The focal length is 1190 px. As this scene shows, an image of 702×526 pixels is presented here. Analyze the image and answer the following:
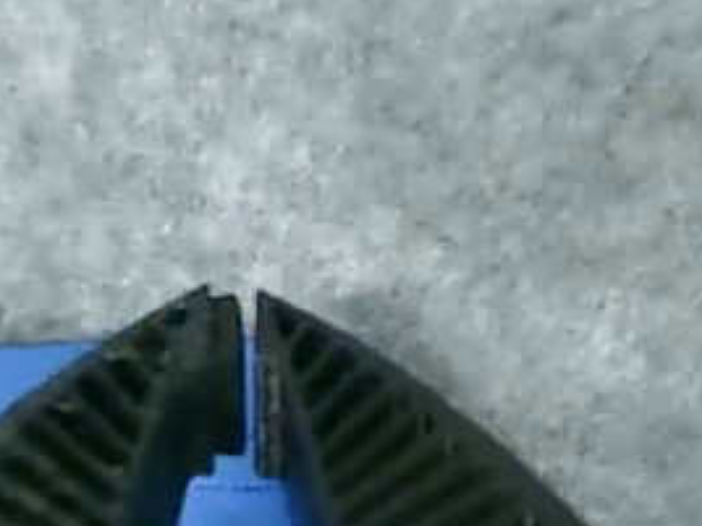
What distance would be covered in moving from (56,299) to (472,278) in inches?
2.09

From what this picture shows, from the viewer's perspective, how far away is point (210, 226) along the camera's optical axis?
14.9 centimetres

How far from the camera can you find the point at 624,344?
0.514 feet

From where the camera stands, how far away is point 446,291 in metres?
0.153

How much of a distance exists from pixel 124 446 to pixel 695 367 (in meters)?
0.082

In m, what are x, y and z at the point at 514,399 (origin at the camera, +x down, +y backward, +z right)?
(0.018, -0.159, 0.021)

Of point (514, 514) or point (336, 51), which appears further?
point (336, 51)

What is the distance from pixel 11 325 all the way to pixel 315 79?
51mm

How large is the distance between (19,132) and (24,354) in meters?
0.028

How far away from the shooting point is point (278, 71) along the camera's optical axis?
14.1 cm

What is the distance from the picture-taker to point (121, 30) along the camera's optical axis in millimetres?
139

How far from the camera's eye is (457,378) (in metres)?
0.158

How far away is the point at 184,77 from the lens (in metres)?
0.141

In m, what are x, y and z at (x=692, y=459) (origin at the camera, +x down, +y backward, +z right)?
(0.026, -0.163, 0.046)

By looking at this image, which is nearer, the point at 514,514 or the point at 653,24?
the point at 514,514

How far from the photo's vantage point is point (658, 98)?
5.67 inches

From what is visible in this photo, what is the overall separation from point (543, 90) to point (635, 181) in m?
0.017

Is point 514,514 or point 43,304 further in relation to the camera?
point 43,304

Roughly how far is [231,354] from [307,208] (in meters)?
0.029

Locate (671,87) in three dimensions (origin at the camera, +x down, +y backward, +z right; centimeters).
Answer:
(-2.1, -14.4, 3.9)

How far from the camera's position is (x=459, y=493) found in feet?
0.339
